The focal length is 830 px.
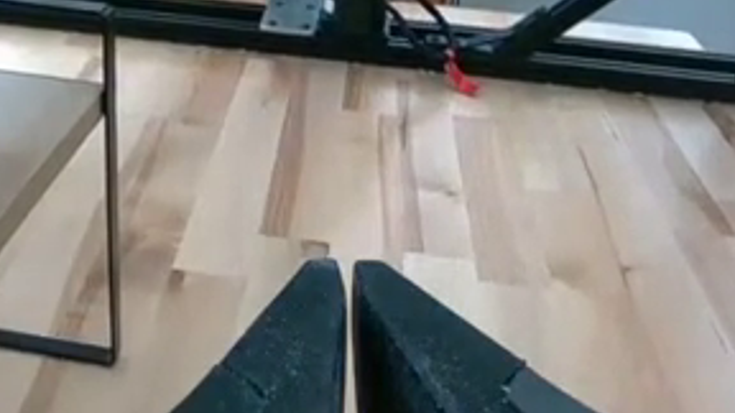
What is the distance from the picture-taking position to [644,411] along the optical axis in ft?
1.453

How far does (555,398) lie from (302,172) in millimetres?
524

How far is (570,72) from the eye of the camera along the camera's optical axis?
777 mm

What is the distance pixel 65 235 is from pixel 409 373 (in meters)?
0.455

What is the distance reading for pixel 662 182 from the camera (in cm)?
64.7

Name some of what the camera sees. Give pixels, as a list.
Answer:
- thin black shelf post (108,195)

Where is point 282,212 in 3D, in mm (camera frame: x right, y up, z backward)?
(-58, -4, -547)

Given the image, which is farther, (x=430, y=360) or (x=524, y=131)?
(x=524, y=131)

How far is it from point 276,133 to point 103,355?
0.266 m

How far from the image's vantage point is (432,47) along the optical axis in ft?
2.542

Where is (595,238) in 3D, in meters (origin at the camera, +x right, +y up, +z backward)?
(0.149, -0.020, -0.570)

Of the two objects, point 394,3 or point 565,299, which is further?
point 394,3

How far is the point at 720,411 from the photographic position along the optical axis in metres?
0.452

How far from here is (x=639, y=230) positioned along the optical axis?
58.6 cm

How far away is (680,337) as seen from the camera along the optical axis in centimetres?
49.4

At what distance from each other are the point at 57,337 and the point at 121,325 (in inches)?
1.31

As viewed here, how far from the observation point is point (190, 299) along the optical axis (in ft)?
1.518

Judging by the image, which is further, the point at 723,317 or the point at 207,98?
the point at 207,98
